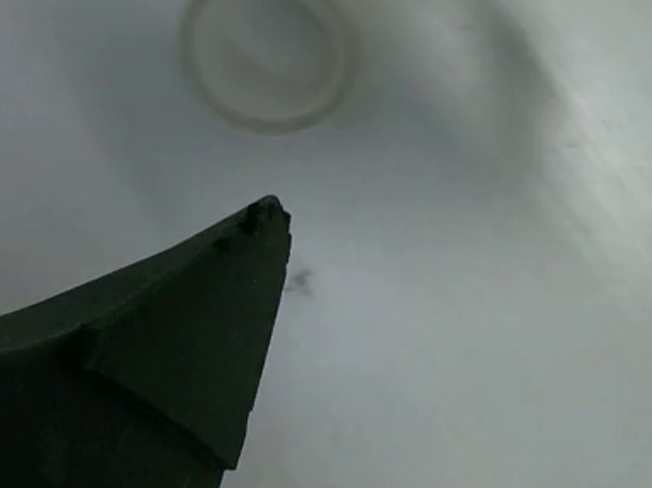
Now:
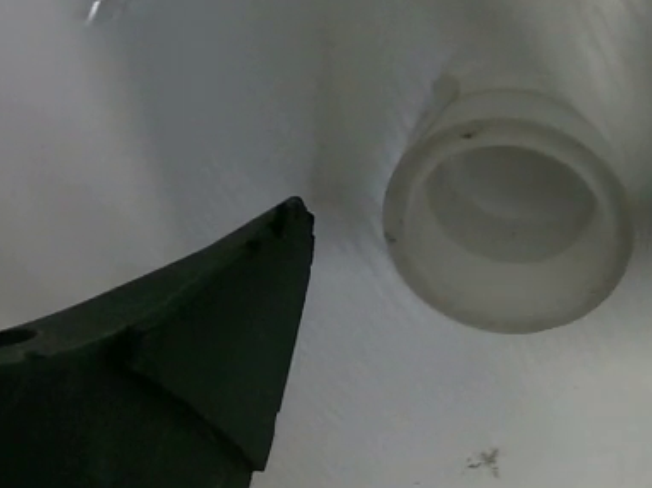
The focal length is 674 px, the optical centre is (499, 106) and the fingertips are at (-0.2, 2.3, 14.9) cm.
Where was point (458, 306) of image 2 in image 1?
[240, 114]
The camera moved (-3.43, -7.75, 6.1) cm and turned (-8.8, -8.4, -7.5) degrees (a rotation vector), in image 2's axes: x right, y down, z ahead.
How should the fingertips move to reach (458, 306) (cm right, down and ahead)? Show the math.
Match in image 1: (240, 114)
Lens distortion: small
Without the rotation = (240, 114) rotated by (8.8, 8.4, 7.5) degrees = (353, -15)
Disparity in y = -15 - 306 = -321 px
Pixels from centre = -15 - 106 = -121 px
Depth = (focal length × move down - pixels from centre × move ahead) / disparity = (674 × (-7.75) - (-121) × 6.1) / (-321) = (-5223.5 - (-738.1)) / (-321) = -4485.4 / (-321) = 14.0 cm
Right of the camera = (x - centre x) × depth / focal length = (458 - 499) × 14.0 / 674 = -0.9 cm
Down from the camera = (y - centre y) × depth / focal length = (306 - 106) × 14.0 / 674 = 4.2 cm
Offset = (right, down, depth) - fingertips = (-0.9, 4.2, 14.0) - (-0.2, 2.3, 14.9) = (-0.7, 1.9, -0.9) cm
Would the fingertips close on that exact spot? yes
